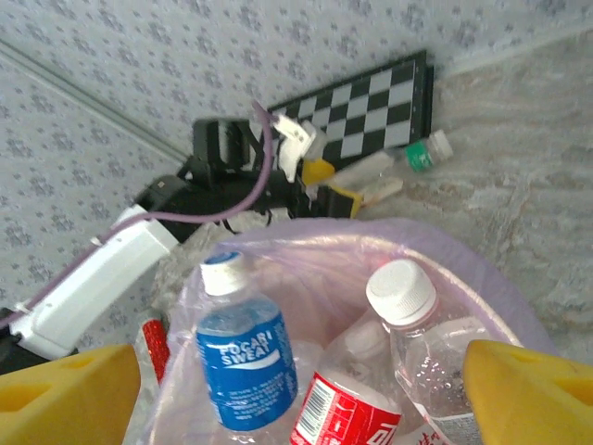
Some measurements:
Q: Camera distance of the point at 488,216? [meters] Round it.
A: It's roughly 0.47 m from the lens.
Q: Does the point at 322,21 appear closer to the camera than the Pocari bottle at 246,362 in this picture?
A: no
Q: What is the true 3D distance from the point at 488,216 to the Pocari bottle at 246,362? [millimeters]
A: roughly 381 mm
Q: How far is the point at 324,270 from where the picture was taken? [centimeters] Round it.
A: About 27 cm.
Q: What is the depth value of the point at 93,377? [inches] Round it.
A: Roughly 3 in from the viewpoint.
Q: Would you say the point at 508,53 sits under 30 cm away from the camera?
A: no
